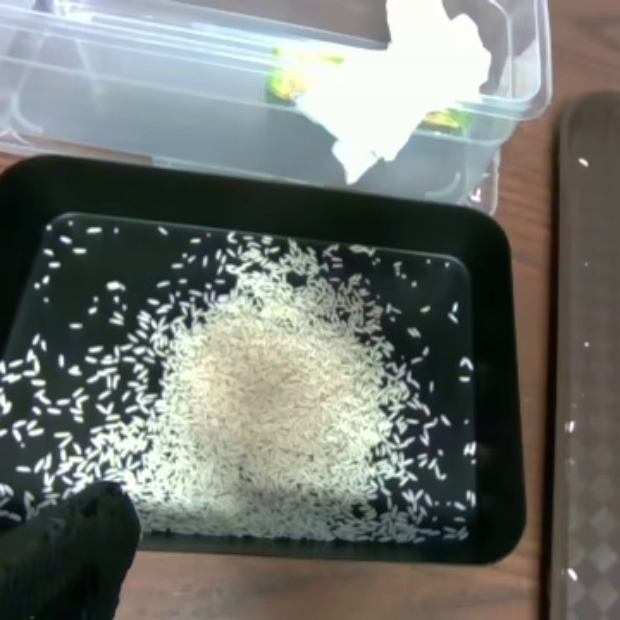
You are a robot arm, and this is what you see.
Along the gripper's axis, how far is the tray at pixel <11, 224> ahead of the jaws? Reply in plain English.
Around 8.1 inches forward.

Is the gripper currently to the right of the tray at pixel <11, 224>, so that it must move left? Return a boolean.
True

